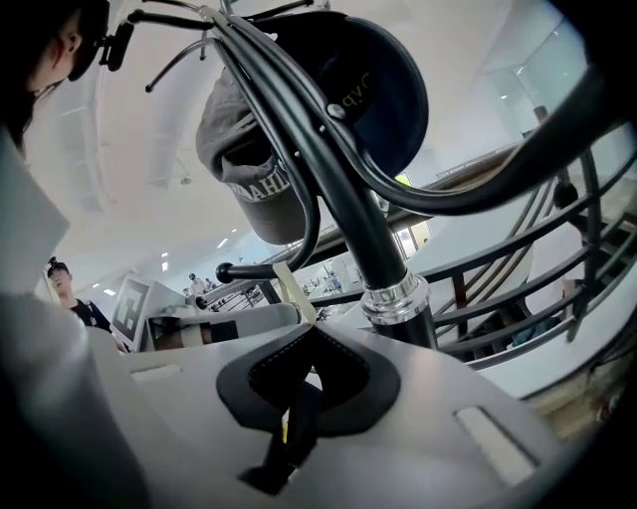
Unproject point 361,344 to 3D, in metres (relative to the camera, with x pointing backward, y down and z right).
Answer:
(-0.072, 0.051, 0.024)

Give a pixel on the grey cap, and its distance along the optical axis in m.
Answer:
[248, 189], 0.130 m

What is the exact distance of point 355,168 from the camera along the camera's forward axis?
76 mm

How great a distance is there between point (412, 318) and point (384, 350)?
0.119 ft

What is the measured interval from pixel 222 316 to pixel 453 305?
2434 millimetres

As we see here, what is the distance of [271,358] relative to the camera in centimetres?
6.4

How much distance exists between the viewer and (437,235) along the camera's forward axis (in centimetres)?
148.1

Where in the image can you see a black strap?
[299, 423]

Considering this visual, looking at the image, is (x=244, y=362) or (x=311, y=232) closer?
(x=244, y=362)

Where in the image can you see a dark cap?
(383, 79)

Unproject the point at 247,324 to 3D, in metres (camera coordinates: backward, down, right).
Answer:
(-0.105, 0.058, -0.054)

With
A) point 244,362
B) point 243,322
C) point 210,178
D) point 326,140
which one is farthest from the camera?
point 210,178

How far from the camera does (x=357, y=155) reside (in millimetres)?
72

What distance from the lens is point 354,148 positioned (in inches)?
2.83

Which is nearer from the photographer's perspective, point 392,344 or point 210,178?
point 392,344

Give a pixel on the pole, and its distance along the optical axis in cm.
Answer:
(394, 273), 9.1 cm

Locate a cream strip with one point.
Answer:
(295, 290)

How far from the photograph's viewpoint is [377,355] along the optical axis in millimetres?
61

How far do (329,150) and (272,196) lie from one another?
0.307 feet

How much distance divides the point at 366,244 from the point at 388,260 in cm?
1.8

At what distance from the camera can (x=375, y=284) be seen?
0.095 meters

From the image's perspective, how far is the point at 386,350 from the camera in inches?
2.52
